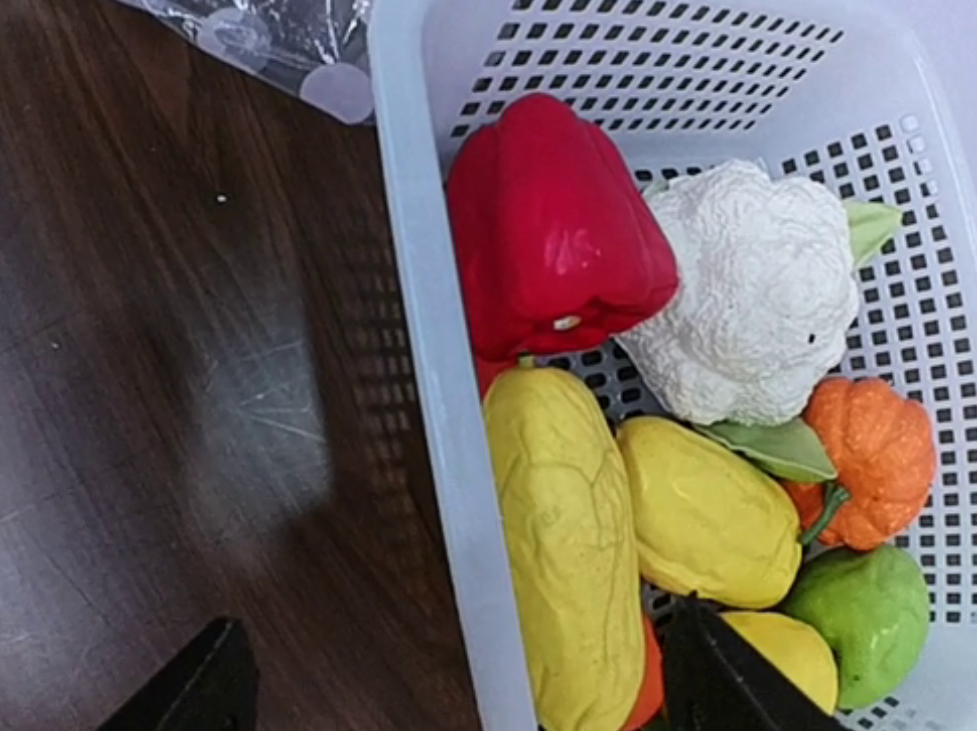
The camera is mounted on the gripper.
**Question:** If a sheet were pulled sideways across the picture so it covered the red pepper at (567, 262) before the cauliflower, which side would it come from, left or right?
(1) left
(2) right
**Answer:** (1) left

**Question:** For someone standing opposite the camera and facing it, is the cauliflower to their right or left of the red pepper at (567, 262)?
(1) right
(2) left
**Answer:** (2) left

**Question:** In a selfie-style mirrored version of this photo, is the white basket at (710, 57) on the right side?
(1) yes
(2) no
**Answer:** (2) no

